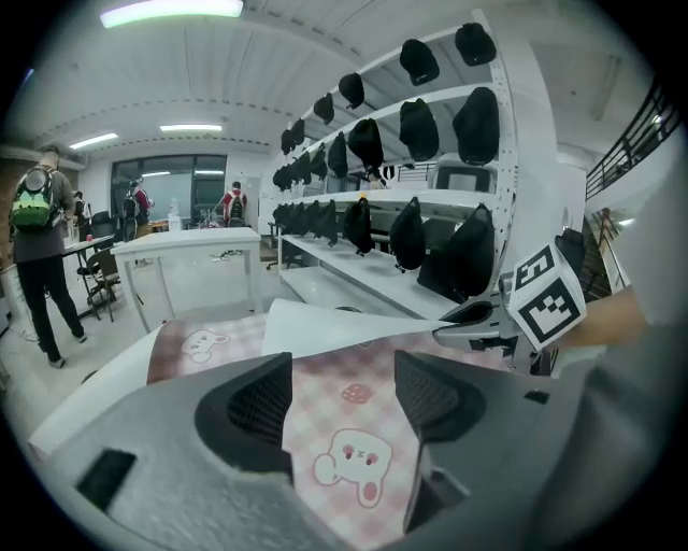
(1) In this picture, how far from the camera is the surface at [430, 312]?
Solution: 21.8 in
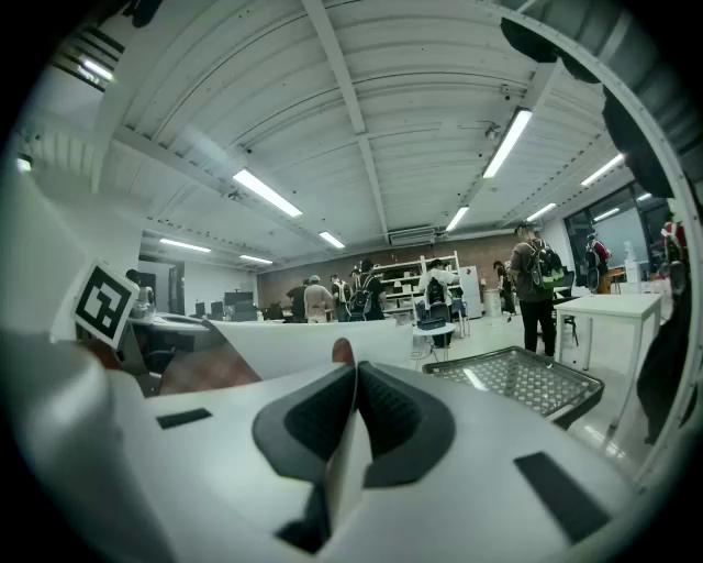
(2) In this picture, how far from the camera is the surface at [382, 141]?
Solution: 61.2 in
